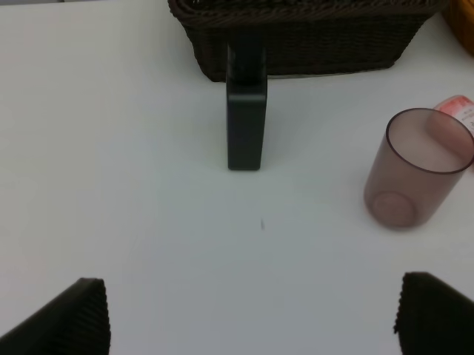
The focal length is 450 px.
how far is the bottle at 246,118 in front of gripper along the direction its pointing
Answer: Approximately 269 mm
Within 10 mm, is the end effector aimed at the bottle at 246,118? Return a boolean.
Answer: False
